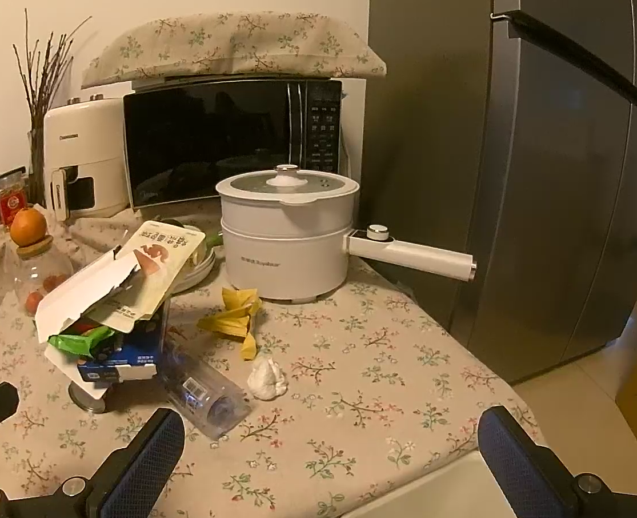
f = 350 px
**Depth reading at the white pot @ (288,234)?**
0.507 m

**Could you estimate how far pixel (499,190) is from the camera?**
0.515 m

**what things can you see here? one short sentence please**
there's a white pot with a lid, a microwave, a white air fryer, an orange on a jar, a plastic bottle, some packets and a fridge.

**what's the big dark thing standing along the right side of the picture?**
a fridge

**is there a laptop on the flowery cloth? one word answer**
no

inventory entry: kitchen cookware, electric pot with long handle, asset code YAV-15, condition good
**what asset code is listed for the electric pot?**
YAV-15

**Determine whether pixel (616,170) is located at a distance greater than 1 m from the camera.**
no

